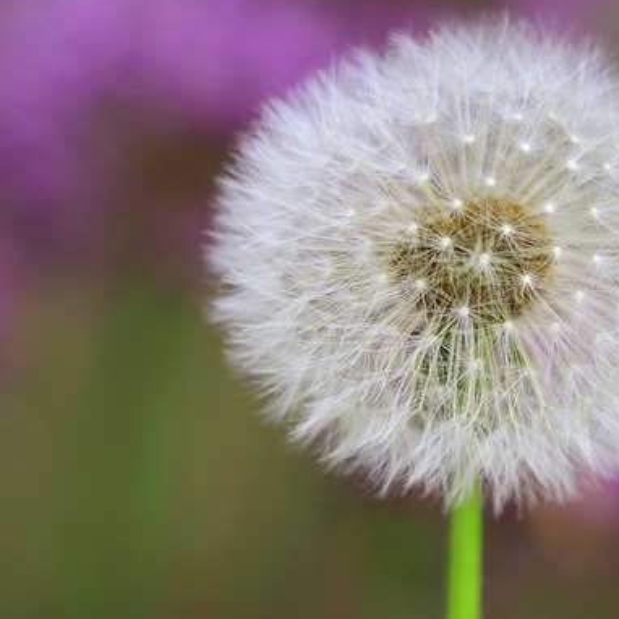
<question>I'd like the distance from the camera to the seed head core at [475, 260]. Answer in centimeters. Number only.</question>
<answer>15.2</answer>
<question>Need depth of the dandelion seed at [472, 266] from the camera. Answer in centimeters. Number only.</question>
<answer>15.2</answer>
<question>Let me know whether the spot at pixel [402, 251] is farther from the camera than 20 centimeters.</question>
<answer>No</answer>
